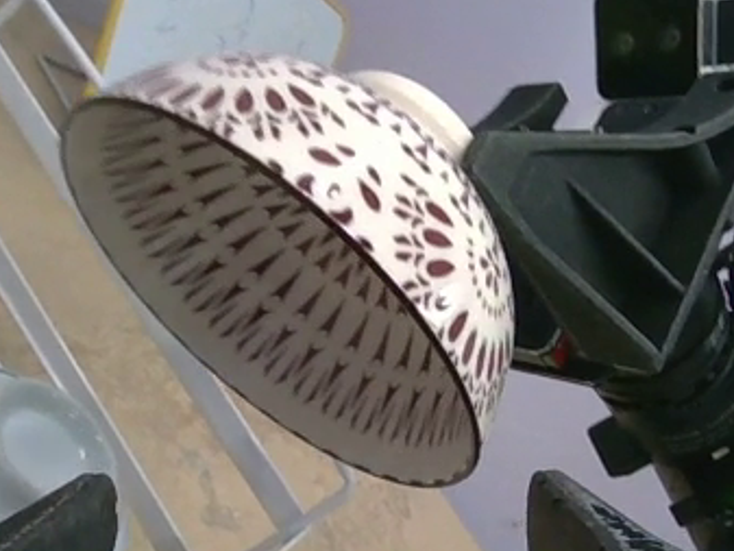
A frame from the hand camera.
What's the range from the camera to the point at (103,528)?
Depth: 0.138m.

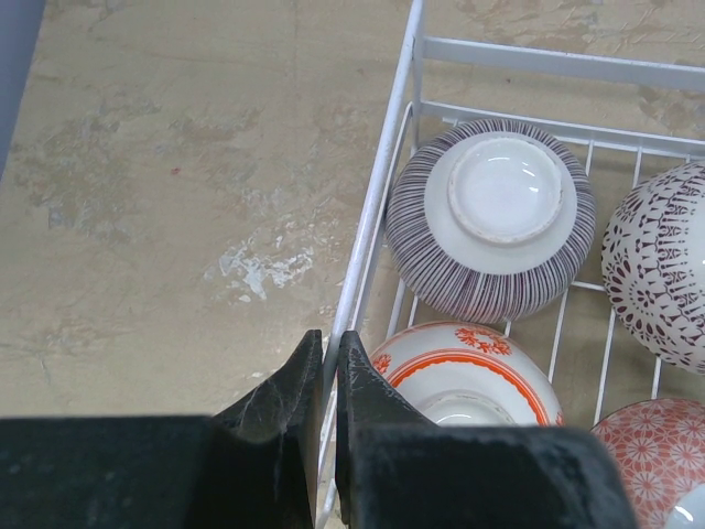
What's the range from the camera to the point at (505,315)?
Depth: 0.213m.

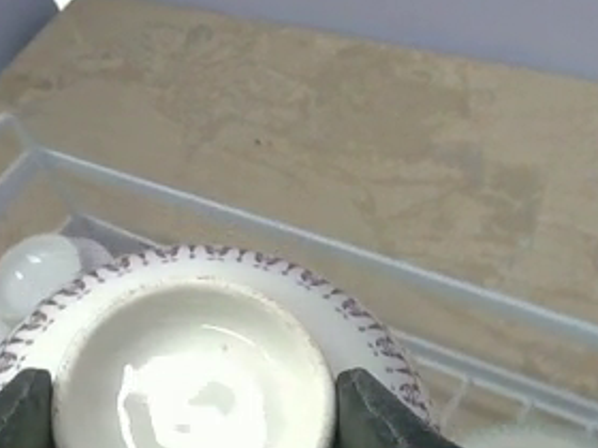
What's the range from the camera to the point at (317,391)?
Depth: 0.139m.

